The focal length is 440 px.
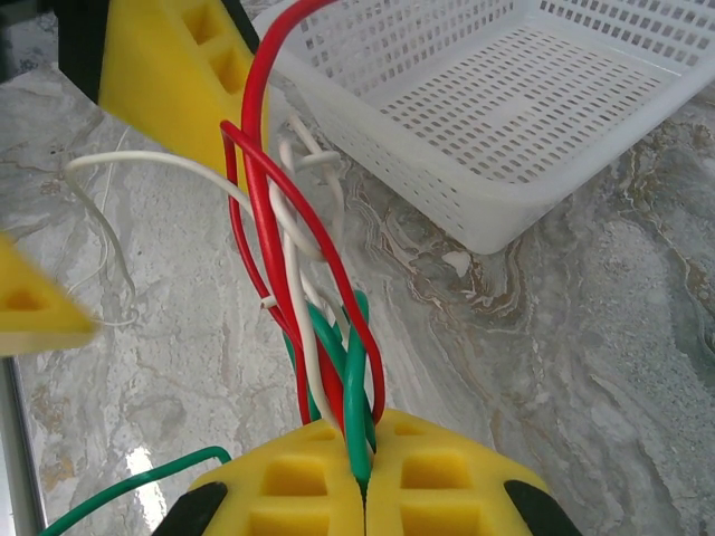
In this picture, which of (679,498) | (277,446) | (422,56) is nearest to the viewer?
(277,446)

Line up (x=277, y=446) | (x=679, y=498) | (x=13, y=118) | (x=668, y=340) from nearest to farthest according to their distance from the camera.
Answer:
(x=277, y=446) < (x=679, y=498) < (x=668, y=340) < (x=13, y=118)

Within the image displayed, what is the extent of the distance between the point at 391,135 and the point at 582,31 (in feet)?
1.09

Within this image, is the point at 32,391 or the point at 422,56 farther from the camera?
the point at 422,56

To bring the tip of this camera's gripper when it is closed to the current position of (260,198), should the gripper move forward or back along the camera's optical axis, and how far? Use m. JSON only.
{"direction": "back", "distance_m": 0.026}

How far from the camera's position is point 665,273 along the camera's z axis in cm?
28.7

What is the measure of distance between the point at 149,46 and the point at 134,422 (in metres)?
0.23

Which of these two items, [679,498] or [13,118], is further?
[13,118]

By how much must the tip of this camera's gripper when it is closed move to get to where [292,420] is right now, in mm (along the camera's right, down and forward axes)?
(-40, 54, 163)

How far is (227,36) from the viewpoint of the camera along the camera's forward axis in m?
0.11

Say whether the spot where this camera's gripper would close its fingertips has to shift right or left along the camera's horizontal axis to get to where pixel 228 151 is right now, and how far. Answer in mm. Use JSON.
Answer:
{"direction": "left", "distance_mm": 35}

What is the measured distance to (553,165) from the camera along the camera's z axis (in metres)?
0.34

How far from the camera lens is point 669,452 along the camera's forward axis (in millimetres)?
227

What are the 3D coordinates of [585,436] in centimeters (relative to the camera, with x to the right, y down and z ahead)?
(12.4, 9.1, 23.6)

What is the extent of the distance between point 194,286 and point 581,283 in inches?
10.62

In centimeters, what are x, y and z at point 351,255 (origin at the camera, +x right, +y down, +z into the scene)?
(-0.6, -1.0, 32.0)

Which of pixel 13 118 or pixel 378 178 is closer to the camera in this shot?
pixel 378 178

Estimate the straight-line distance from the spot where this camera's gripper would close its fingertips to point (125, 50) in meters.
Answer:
0.12

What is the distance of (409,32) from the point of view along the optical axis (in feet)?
1.34

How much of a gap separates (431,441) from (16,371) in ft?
1.08

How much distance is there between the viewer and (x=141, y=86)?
0.397 feet

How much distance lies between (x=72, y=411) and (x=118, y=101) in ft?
0.75

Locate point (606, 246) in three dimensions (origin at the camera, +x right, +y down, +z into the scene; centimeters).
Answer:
(17.3, -1.6, 30.3)

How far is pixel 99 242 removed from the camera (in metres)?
0.35

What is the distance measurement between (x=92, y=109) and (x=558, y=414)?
519mm

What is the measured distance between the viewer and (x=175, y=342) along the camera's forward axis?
294 mm

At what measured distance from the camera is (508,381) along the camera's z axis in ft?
0.84
